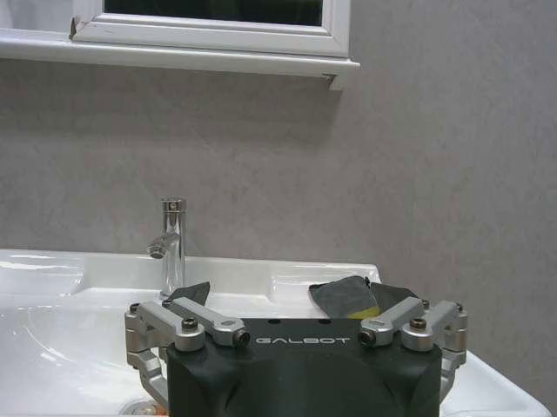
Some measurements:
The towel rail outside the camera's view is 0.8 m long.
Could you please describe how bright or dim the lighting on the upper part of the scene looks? Fairly dim and soft
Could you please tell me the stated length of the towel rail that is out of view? 0.8 m
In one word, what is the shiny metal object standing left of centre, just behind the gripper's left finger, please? Faucet
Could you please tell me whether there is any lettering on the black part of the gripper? Yes, there is lettering on the black part of the gripper.
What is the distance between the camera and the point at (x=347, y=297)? around 57.5 cm
